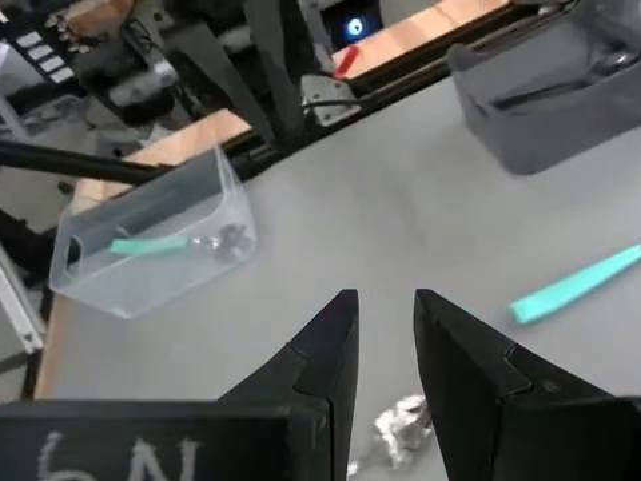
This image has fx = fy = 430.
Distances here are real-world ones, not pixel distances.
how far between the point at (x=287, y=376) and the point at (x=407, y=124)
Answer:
Around 47.1 cm.
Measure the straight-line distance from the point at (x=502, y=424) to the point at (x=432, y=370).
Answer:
Around 3.0 cm, point to point.
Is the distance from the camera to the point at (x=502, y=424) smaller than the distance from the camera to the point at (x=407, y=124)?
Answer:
Yes.
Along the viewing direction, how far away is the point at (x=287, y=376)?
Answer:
Estimated at 6.4 cm.
